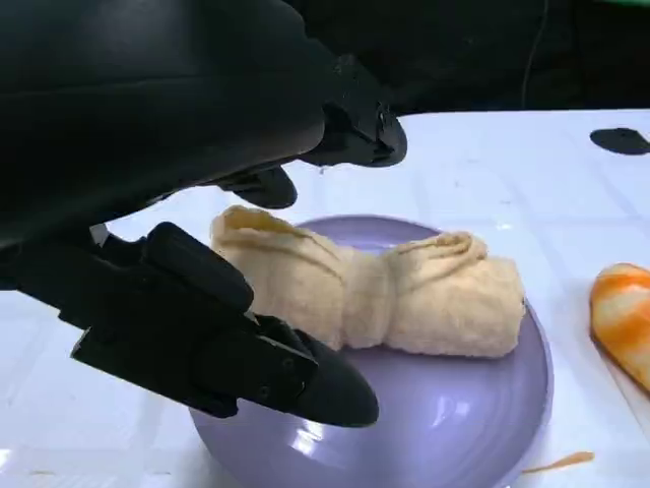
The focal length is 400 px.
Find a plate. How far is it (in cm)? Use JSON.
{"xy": [456, 428], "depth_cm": 19.8}
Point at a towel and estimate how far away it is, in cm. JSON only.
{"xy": [377, 294], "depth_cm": 20.8}
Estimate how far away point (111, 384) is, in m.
0.230
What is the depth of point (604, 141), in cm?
39.8
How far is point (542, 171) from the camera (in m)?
0.369
